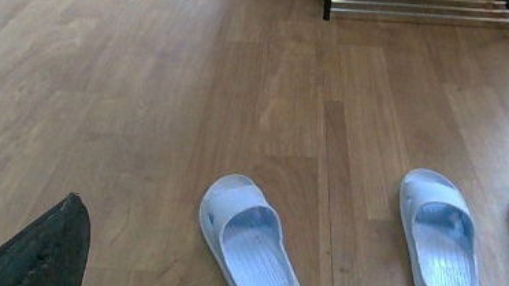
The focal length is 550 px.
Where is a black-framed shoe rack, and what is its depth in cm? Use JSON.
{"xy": [486, 8], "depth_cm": 144.9}
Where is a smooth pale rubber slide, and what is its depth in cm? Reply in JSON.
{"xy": [435, 214], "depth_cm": 77.5}
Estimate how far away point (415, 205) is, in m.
0.78
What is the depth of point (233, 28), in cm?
132.4
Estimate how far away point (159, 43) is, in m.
1.25
